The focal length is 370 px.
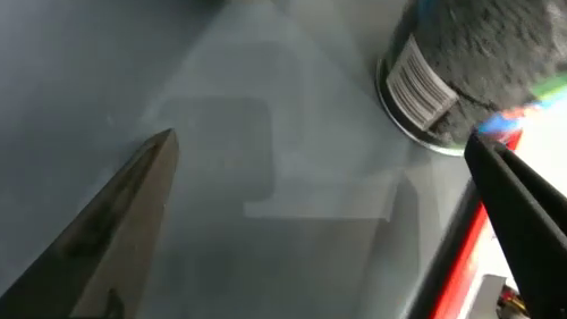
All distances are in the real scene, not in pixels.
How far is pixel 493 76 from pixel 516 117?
24 millimetres

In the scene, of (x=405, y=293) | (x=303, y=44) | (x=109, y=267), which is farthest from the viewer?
(x=303, y=44)

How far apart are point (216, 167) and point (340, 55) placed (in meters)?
0.073

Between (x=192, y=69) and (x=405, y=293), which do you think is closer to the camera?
(x=405, y=293)

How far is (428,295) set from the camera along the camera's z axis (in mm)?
136

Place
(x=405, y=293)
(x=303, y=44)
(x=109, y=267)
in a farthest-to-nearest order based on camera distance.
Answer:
(x=303, y=44), (x=405, y=293), (x=109, y=267)

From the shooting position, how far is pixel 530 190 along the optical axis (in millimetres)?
96

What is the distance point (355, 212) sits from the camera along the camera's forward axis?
0.480ft

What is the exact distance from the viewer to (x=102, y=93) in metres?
0.169

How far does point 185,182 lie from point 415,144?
96mm

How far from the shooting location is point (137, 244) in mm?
93

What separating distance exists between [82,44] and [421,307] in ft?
0.613

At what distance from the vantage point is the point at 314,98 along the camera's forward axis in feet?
0.524

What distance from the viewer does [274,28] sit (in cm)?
16.8

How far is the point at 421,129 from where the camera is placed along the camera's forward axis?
5.50 inches

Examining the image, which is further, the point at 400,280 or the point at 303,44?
the point at 303,44

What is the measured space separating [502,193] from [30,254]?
17.3 centimetres

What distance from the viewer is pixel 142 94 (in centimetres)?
16.7

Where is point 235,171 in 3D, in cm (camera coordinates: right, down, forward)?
(-2.0, 0.5, 15.5)

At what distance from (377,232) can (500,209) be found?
0.166 feet

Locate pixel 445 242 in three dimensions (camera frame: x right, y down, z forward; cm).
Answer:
(6.3, 3.2, 14.1)

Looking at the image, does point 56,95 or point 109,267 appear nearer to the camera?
point 109,267

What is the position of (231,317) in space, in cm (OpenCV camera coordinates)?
(-1.9, 6.0, 14.0)
